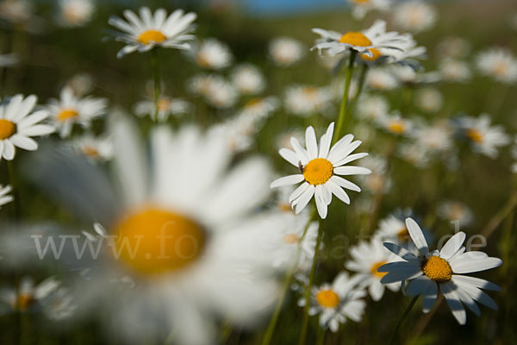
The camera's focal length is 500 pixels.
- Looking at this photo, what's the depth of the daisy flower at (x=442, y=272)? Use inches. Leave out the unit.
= 7.8
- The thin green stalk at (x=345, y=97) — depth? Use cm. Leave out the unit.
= 22.8
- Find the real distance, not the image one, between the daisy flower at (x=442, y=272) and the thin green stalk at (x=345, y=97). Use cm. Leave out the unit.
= 8.7
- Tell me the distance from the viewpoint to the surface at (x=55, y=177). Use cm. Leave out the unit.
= 15.1
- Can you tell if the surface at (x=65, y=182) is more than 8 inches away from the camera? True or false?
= False
